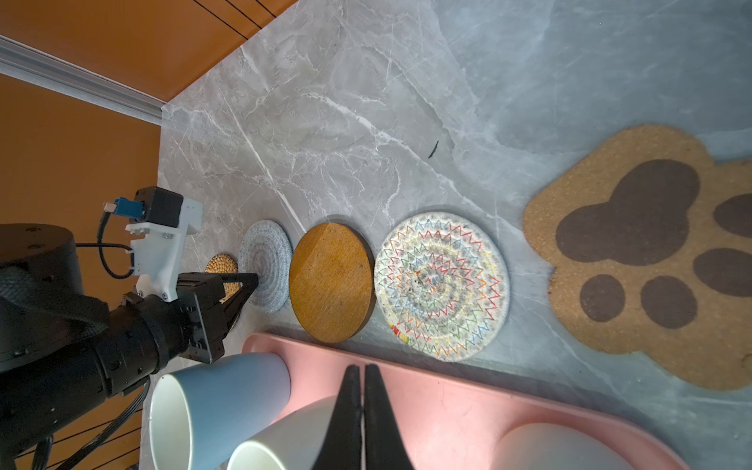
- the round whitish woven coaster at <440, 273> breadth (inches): 4.1
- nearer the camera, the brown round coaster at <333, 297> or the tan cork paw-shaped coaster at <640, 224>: tan cork paw-shaped coaster
